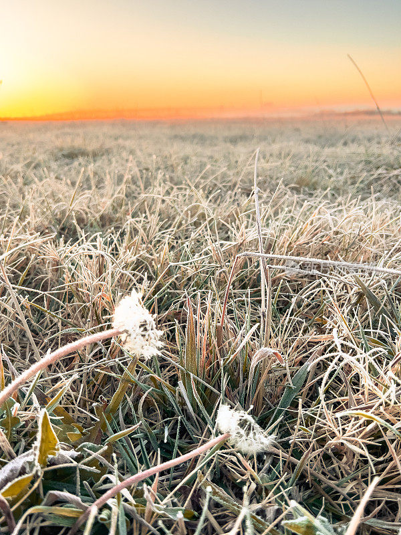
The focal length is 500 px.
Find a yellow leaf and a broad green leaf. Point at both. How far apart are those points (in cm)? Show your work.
Yellow leaf: pixel (46, 439), depth ≈ 22.0 cm
Broad green leaf: pixel (291, 391), depth ≈ 29.6 cm
Offset across the image ≈ 12.1 cm
Depth offset = 29.6 − 22.0 = 7.6 cm
Straight-line distance = √(offset across the image² + depth offset²) = √(12.1² + 7.6²) = 14.3 cm
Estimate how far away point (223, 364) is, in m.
0.306
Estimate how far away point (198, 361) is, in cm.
30.1
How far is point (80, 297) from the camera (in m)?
0.412
